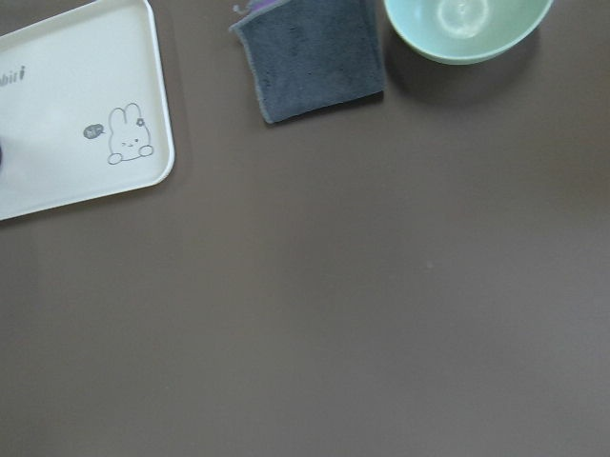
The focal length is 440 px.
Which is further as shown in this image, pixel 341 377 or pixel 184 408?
pixel 184 408

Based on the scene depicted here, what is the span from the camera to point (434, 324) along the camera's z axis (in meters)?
0.403

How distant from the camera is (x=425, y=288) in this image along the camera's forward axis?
0.406 meters

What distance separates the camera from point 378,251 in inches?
16.45

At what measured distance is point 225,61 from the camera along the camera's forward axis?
46.3cm

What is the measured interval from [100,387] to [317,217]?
0.313 metres

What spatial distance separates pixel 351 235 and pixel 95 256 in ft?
0.959

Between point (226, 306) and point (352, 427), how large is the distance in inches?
6.75

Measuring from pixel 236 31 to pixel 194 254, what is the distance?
23.6cm

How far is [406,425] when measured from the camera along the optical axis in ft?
1.336

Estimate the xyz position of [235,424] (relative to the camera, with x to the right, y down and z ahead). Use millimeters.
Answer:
(-72, 202, 451)

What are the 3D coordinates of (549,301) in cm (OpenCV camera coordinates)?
(21.0, 6.4, 37.9)

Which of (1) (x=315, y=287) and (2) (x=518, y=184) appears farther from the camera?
(1) (x=315, y=287)

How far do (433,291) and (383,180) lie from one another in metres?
0.113

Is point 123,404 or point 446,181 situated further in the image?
point 123,404

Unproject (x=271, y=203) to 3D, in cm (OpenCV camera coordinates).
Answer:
(-3.6, -2.4, 44.7)

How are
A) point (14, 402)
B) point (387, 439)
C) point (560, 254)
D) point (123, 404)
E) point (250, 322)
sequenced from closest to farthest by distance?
point (560, 254) < point (387, 439) < point (250, 322) < point (123, 404) < point (14, 402)

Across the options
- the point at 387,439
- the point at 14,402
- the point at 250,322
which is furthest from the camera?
the point at 14,402

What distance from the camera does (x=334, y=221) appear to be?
43.0 cm

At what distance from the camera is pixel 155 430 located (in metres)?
0.474

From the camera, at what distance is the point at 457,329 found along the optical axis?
398 millimetres

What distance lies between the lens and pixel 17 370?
0.524m

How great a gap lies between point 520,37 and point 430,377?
295 mm
